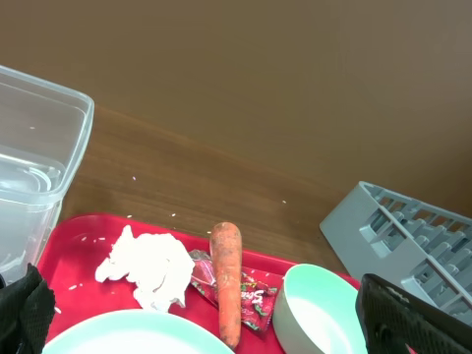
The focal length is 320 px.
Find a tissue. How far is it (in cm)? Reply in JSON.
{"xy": [148, 259], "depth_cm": 28.7}
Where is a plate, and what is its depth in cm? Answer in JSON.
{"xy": [129, 330], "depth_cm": 24.5}
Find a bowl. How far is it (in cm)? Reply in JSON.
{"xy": [315, 318], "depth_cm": 35.4}
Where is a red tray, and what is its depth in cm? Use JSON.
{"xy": [85, 235], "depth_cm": 31.4}
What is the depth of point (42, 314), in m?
0.090
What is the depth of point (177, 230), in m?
0.388
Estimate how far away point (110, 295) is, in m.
0.274
